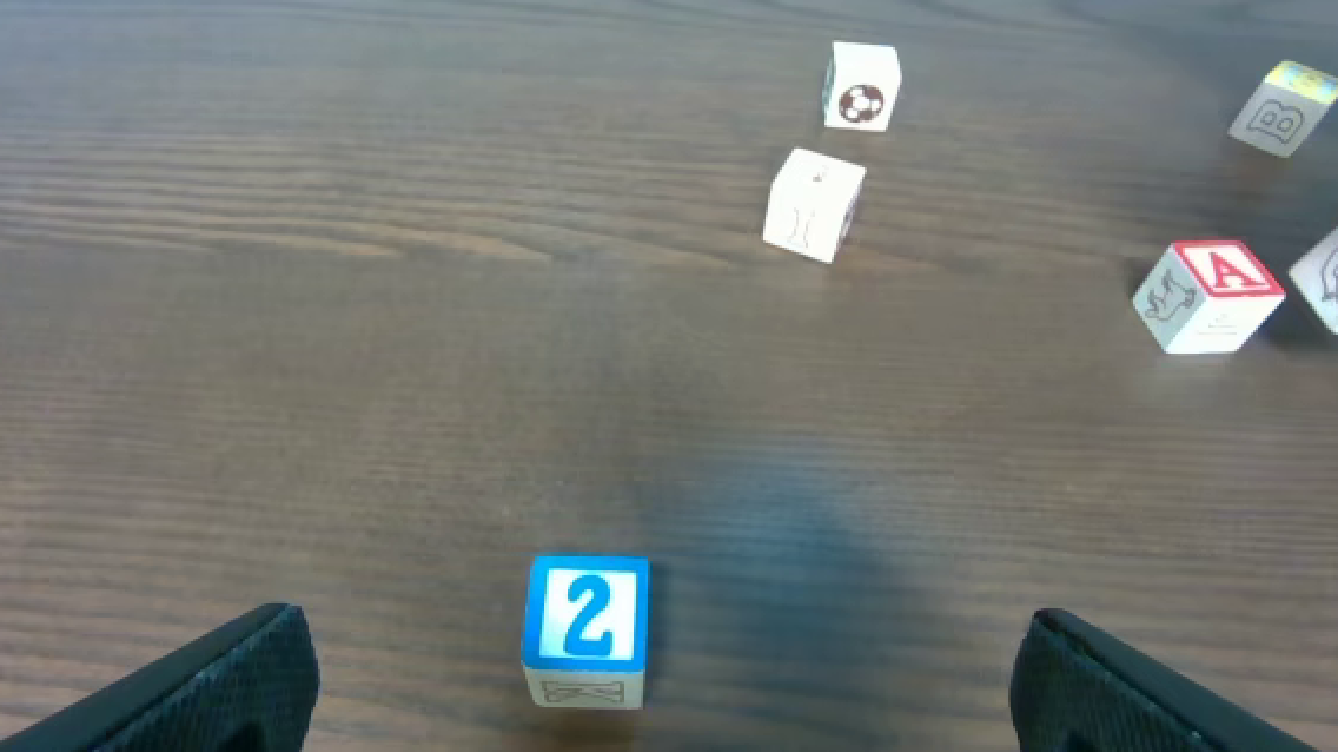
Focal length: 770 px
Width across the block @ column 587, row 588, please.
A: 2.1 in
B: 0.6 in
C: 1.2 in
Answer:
C
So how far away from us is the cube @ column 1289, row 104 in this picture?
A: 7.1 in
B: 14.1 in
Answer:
B
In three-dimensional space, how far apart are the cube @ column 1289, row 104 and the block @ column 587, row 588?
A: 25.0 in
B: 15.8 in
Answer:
B
